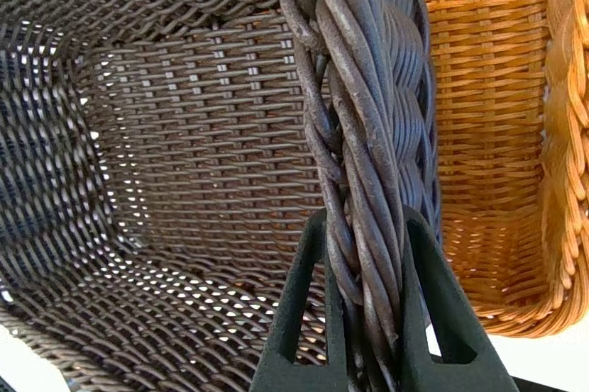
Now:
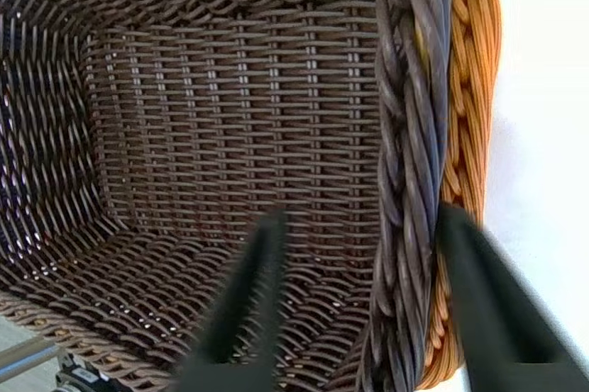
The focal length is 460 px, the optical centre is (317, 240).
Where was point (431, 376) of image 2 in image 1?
[555, 320]
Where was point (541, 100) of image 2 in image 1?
out of view
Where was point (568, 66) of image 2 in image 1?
out of view
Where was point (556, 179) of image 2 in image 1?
out of view
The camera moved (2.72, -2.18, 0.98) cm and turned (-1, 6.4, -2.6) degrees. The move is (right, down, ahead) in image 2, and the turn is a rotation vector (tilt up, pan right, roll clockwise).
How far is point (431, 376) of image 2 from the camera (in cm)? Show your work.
Same point in image 1: (555, 320)
Lens distortion: small
With the camera's turn undone = (555, 320) rotated by (1, -6.4, 2.6) degrees = (489, 317)
Shift in y = 317 - 376 = -59 px
Pixels from centre = 317 - 240 = 77 px
Depth = (focal length × move down - pixels from centre × move ahead) / shift = (460 × (-2.18) - 77 × 0.98) / (-59) = (-1002.8 - 75.46) / (-59) = -1078.26 / (-59) = 18.3 cm
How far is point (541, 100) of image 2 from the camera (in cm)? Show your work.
Same point in image 1: out of view, so can't triangulate
Depth ≈ 21.6 cm
